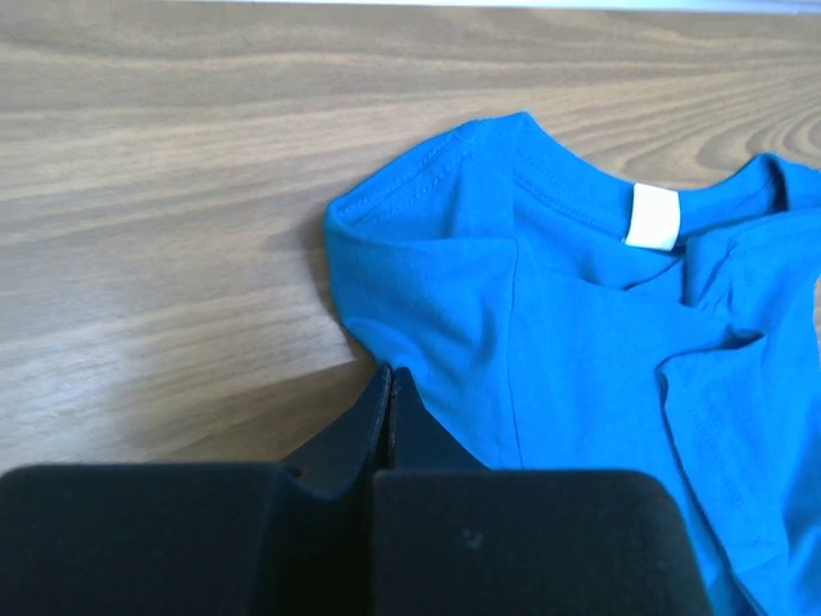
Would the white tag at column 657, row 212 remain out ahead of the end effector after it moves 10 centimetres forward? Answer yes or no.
No.
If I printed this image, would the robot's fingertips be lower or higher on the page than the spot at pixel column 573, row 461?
Higher.
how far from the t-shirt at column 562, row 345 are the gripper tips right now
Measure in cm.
7 centimetres.
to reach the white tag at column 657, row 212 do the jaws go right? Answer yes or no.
Yes.
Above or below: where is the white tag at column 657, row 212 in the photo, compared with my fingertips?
Above.
